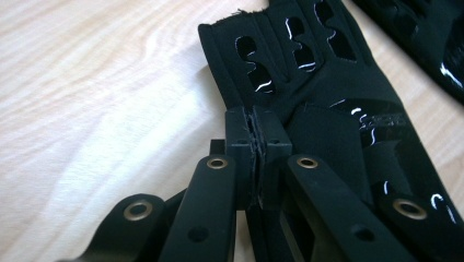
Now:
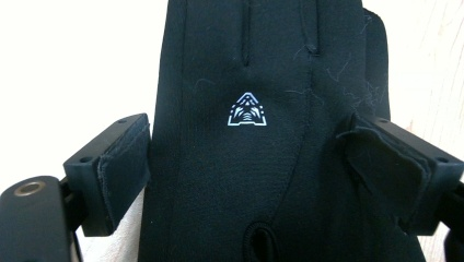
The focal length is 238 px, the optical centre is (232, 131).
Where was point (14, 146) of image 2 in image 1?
[143, 52]
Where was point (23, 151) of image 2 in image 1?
[148, 57]
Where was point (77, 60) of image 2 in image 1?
[204, 11]
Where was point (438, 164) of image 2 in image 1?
on the gripper
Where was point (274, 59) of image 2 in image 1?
[355, 61]
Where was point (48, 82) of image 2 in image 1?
[180, 18]
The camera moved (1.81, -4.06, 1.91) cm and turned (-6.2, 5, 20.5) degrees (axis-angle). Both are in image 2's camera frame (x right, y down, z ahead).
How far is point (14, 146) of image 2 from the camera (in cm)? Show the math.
In image 1: (143, 52)
Lens distortion: small
Without the rotation = (143, 52) rotated by (6.2, -5, -20.5) degrees = (86, 62)
Shift in y = 62 − 146 = -84 px
Pixels from centre = 62 − 131 = -69 px
Depth = (focal length × move down − pixels from centre × move ahead) / shift = (238 × (-4.06) − (-69) × 1.91) / (-84) = (-966.28 − (-131.79)) / (-84) = -834.49 / (-84) = 9.9 cm
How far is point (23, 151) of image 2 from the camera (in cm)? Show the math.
In image 1: (148, 57)
Lens distortion: small
Without the rotation = (148, 57) rotated by (6.2, -5, -20.5) degrees = (94, 66)
Shift in y = 66 − 151 = -85 px
Pixels from centre = 66 − 131 = -65 px
Depth = (focal length × move down − pixels from centre × move ahead) / shift = (238 × (-4.06) − (-65) × 1.91) / (-85) = (-966.28 − (-124.15)) / (-85) = -842.13 / (-85) = 9.9 cm
